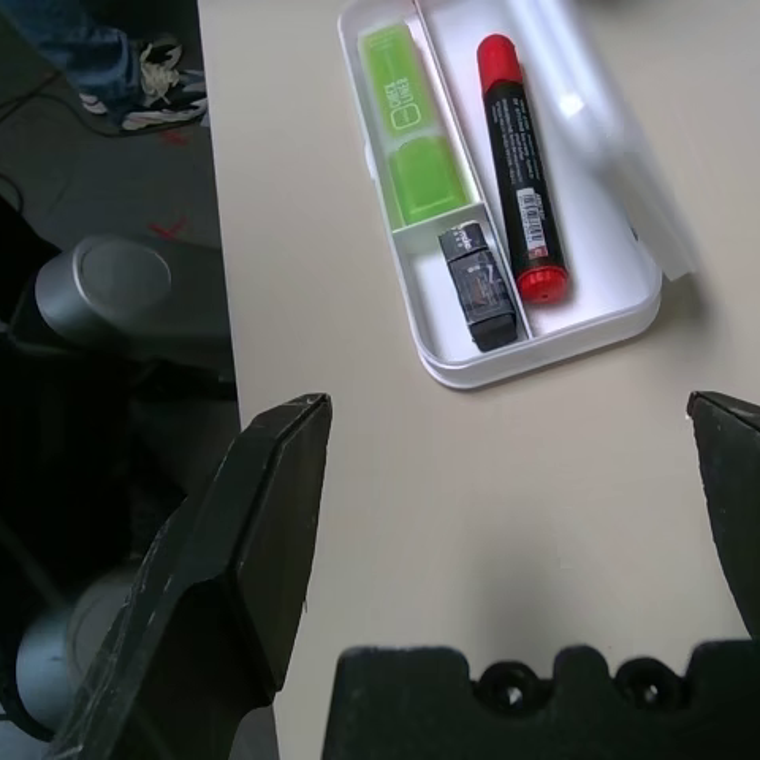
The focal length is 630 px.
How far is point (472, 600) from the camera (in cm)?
18.8
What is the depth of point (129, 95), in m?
1.396
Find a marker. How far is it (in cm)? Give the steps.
Position in the image: (532, 238)
Edges: (497, 175), (542, 165)
Span in pixels = √((542 − 497)² + (175 − 165)²) = 46 px
Real span ≈ 1.7 cm
Distance from the camera = focal length × real span / span in pixels = 630 × 1.7 / 46 = 23.3 cm
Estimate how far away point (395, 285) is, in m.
0.238
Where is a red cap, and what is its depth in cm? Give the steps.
Position in the image: (497, 54)
Edges: (479, 65), (516, 57)
Span in pixels = √((516 − 479)² + (65 − 57)²) = 38 px
Real span ≈ 1.5 cm
Distance from the camera = focal length × real span / span in pixels = 630 × 1.5 / 38 = 24.9 cm
